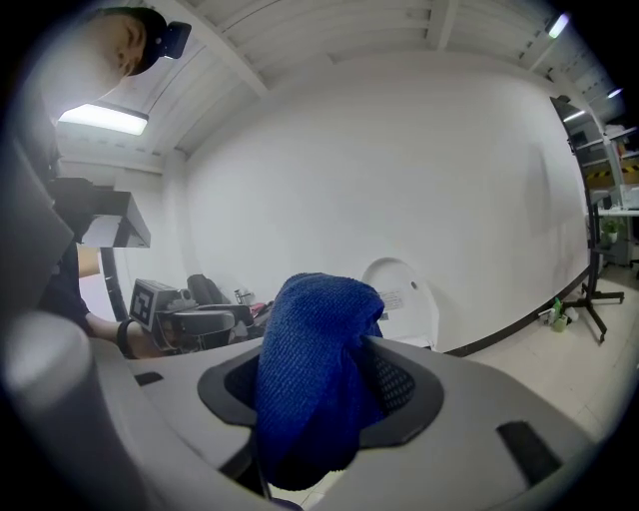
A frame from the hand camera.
The spot at 213,252 vs the spot at 332,197: is the first one farther from the camera? yes
farther from camera: the spot at 273,199 or the spot at 356,340? spot at 273,199
Which is closer to where the photo was taken from, the spot at 255,282 or the spot at 346,271? spot at 346,271
Give an estimate of the distance between the spot at 213,252 and the spot at 346,271. (in inches) Leave out the unit. 54.9
Estimate the distance from the camera to the spot at 240,288. (in inches) Leave out the unit. 52.1
